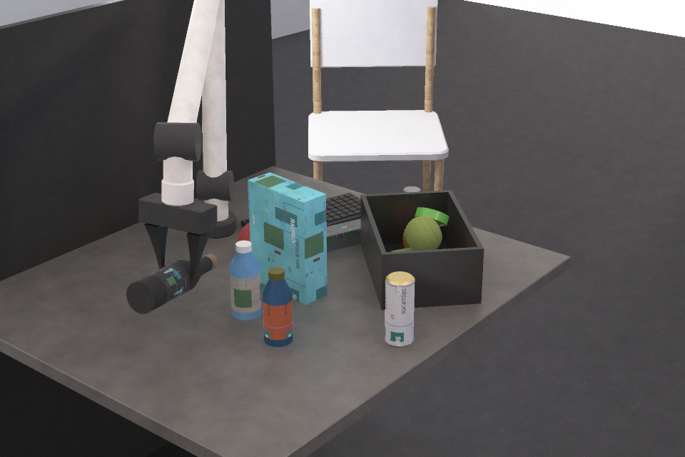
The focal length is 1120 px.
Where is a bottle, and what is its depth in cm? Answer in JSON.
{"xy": [166, 284], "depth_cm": 201.2}
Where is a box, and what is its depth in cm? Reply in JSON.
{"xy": [290, 233], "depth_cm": 218.8}
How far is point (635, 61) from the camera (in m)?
6.019
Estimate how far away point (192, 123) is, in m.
1.998
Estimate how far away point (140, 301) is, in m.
1.991
